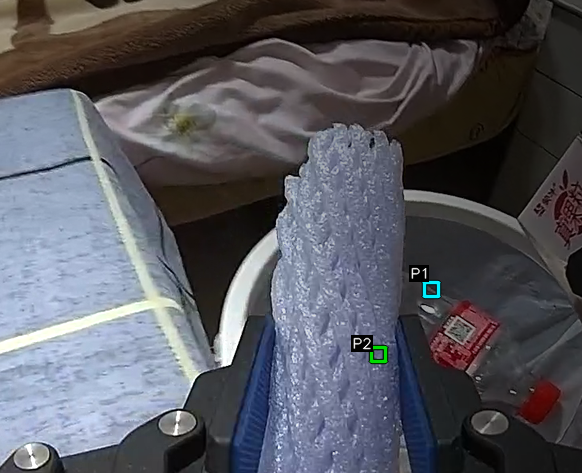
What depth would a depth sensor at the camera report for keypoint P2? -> 0.116 m
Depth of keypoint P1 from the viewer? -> 0.358 m
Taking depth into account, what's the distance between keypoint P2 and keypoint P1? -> 0.256 m
